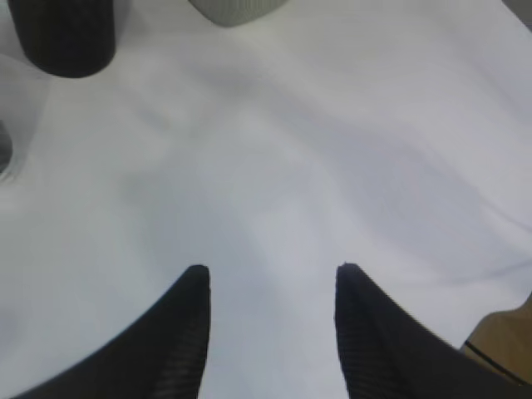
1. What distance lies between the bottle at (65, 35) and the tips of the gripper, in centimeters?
30.3 cm
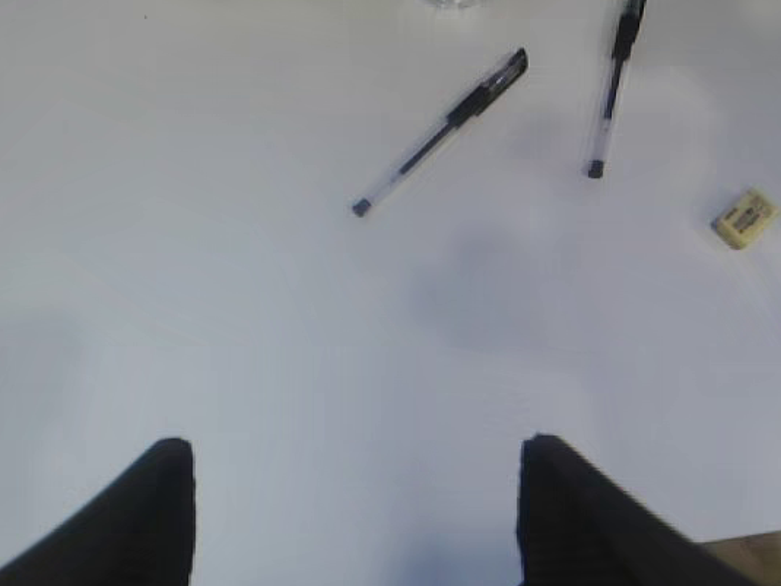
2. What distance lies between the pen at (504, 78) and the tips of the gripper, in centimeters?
37.4 cm
